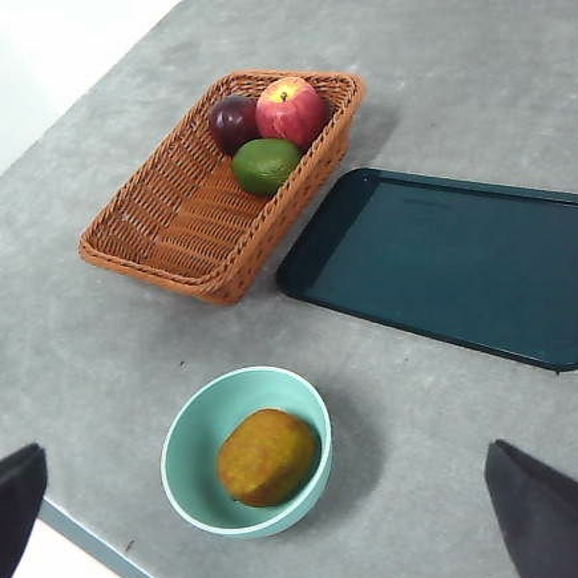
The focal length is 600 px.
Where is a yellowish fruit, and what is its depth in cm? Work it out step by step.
Pixel: (267, 456)
Opposite edges: (233, 497), (300, 420)
Size in pixels = sqrt((300 - 233)^2 + (497 - 420)^2) = 102 px
Real size: about 6.9 cm
Distance from the camera = focal length * real size / size in pixels = 600 * 6.9 / 102 = 40.6 cm
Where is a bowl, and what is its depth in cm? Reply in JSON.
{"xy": [190, 459], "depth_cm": 43.4}
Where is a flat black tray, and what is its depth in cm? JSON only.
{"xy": [468, 259], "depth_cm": 49.3}
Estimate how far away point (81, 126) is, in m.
0.866
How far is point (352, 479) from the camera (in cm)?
42.1
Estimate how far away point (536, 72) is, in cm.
60.7
